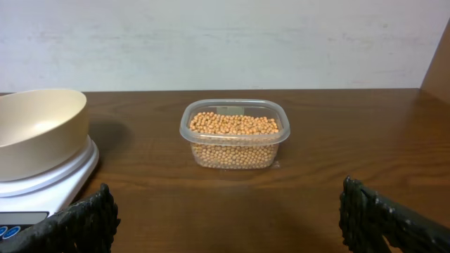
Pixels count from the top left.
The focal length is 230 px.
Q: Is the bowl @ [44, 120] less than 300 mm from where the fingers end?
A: No.
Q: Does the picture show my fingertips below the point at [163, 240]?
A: No.
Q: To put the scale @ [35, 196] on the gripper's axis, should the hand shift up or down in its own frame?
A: down
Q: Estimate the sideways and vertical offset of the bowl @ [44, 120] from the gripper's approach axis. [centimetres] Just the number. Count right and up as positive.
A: [-29.1, -7.4]
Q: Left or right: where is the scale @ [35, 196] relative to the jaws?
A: left
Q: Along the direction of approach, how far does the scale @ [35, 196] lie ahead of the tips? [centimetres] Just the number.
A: 14.4
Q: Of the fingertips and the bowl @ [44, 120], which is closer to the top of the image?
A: The bowl @ [44, 120].
